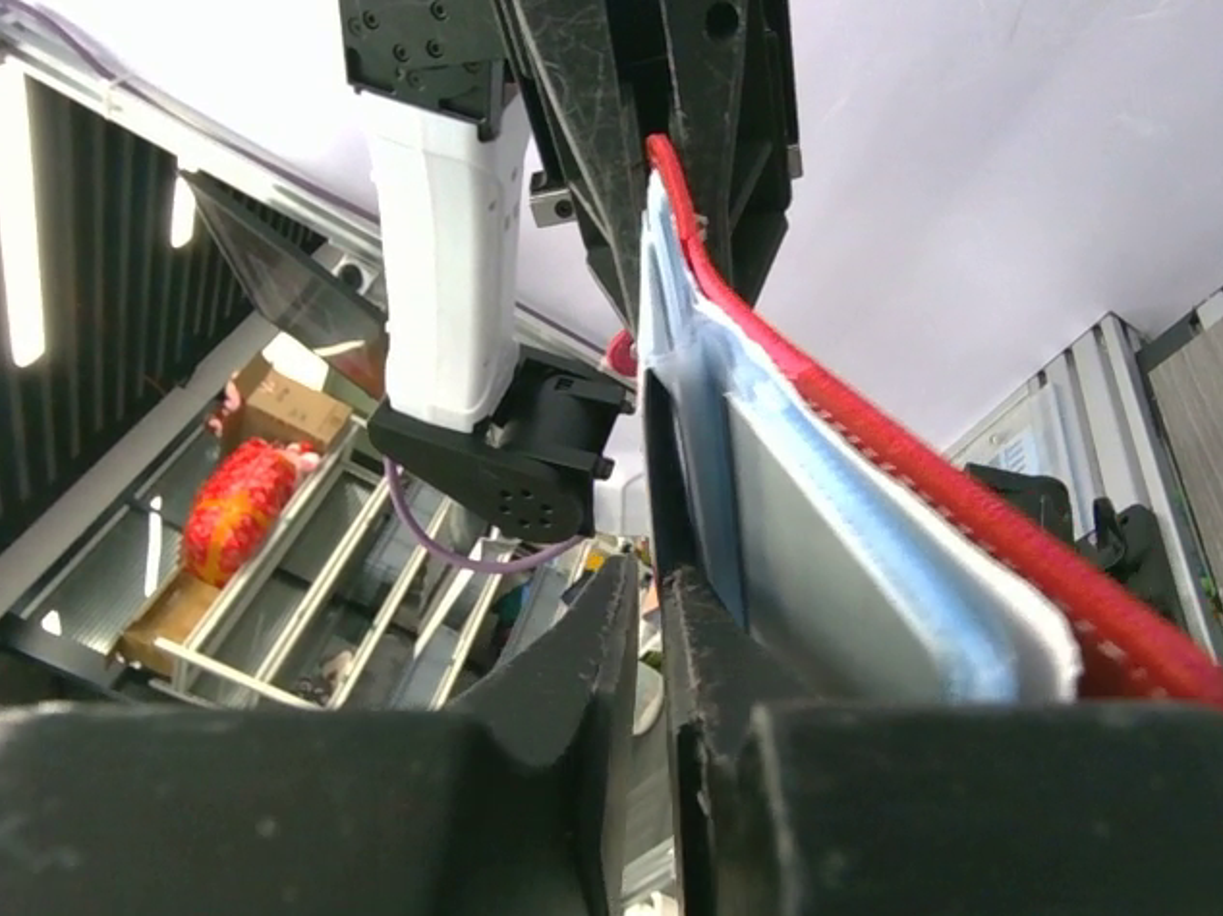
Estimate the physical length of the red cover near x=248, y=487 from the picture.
2.2 ft.

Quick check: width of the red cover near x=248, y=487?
1.1 ft.

